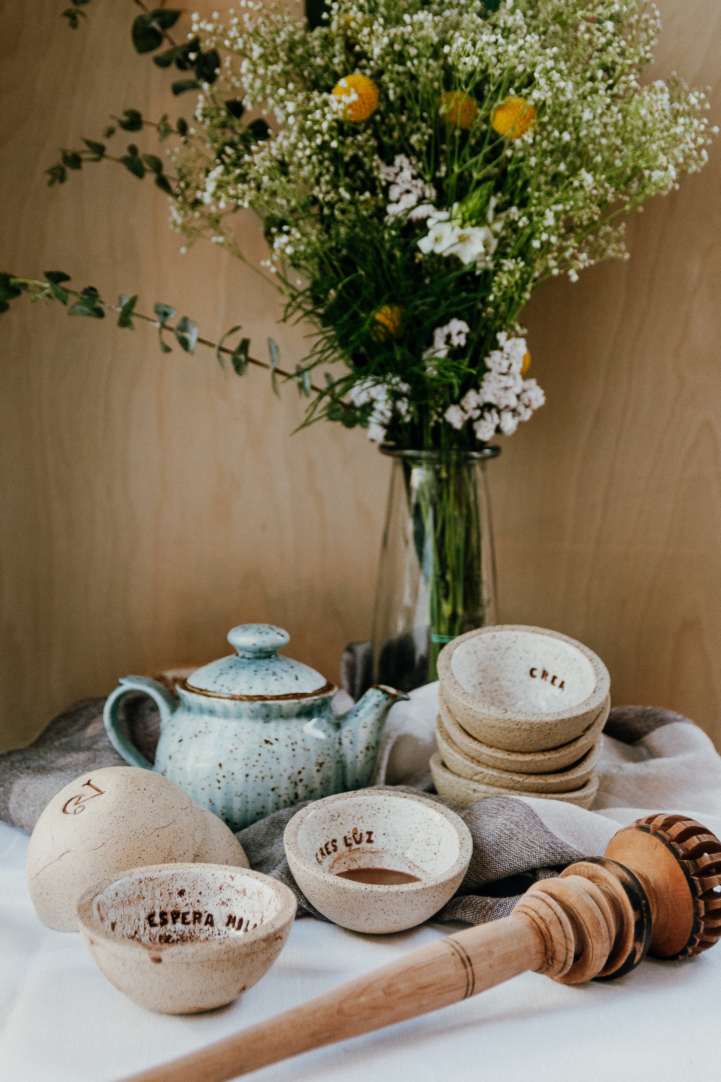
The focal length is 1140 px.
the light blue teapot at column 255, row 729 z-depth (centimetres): 68.8
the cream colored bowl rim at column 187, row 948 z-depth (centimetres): 49.6
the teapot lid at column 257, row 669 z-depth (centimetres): 70.9
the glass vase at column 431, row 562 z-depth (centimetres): 83.9
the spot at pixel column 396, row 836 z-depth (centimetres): 64.5
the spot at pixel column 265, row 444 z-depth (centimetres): 101.5
